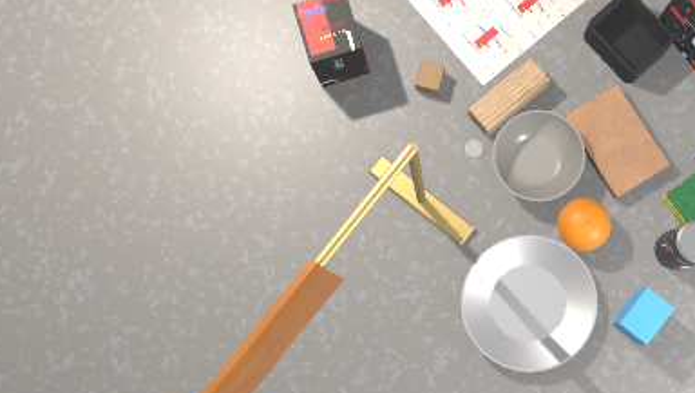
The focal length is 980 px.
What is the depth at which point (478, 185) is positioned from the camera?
1319 mm

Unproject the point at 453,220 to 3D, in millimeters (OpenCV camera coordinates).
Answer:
(143, 31, 1305)

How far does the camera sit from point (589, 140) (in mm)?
1289

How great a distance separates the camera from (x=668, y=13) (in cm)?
126.7

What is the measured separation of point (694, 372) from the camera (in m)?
1.256

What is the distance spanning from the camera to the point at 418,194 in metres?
1.228

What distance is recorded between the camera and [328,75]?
130.8 centimetres

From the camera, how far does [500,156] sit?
130.0cm

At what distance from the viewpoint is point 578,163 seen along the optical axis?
4.192 ft
